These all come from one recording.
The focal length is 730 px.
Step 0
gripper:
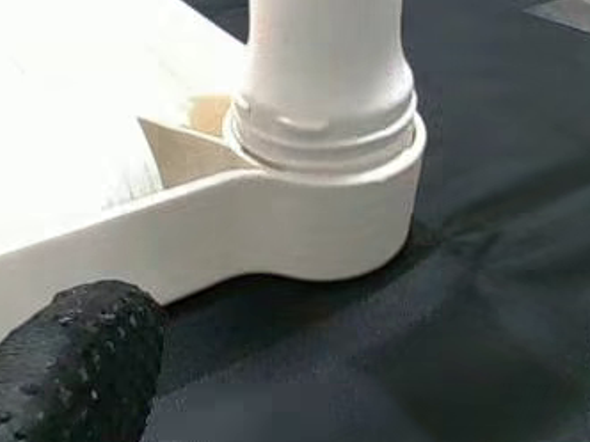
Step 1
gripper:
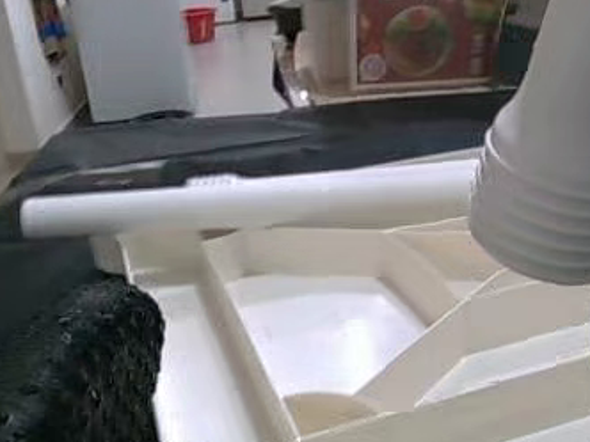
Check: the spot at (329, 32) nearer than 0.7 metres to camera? no
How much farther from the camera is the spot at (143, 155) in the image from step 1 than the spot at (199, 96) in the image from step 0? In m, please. 0.46 metres
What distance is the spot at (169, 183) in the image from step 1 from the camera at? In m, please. roughly 0.63 metres
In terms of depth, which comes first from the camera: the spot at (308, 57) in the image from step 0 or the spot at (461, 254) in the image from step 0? the spot at (308, 57) in the image from step 0
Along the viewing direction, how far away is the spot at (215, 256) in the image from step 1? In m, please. roughly 0.43 metres
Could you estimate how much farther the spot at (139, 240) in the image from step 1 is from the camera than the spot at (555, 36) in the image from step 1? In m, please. roughly 0.27 metres
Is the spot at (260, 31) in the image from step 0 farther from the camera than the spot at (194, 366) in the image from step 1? no
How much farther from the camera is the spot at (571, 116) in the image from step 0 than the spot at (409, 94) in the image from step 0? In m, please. roughly 0.09 metres
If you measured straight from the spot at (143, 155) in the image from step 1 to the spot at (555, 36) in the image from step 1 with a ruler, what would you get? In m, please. roughly 0.60 metres
